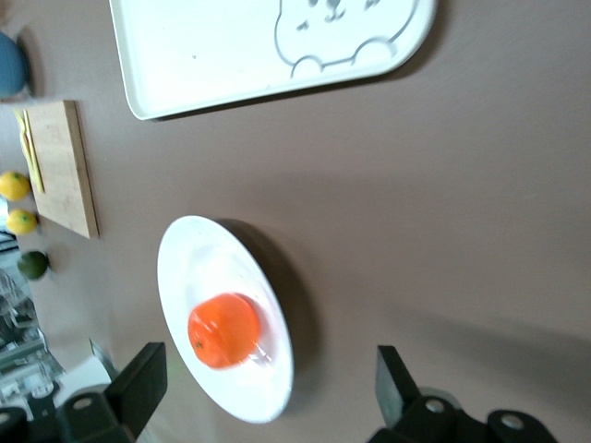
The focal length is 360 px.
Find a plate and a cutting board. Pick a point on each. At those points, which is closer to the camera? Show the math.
Plate: at (204, 262), depth ≈ 39.9 cm
Cutting board: at (65, 203), depth ≈ 68.7 cm
Compare the depths: 39.9 < 68.7
Answer: plate
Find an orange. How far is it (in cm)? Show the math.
Position in the image: (224, 328)
Edge pixels: (192, 347), (256, 315)
Size in the image = √((256 - 192)² + (347 - 315)²) = 72 px
Actual size ≈ 6.8 cm
Distance from the camera = focal length · actual size / size in the image = 360 · 6.8 / 72 = 34.0 cm
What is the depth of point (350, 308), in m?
0.291
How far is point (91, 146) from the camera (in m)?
0.575
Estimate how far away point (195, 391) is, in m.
0.522
